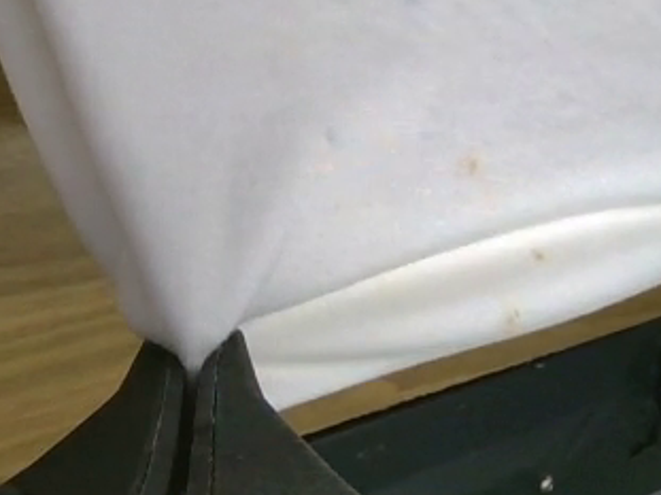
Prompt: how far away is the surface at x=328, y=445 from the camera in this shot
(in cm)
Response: 35.0cm

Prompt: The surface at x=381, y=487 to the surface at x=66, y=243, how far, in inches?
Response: 7.7in

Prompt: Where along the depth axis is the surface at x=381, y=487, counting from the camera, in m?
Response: 0.378m

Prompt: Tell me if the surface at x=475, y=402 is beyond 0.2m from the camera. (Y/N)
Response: Y

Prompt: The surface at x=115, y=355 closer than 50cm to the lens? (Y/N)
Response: Y

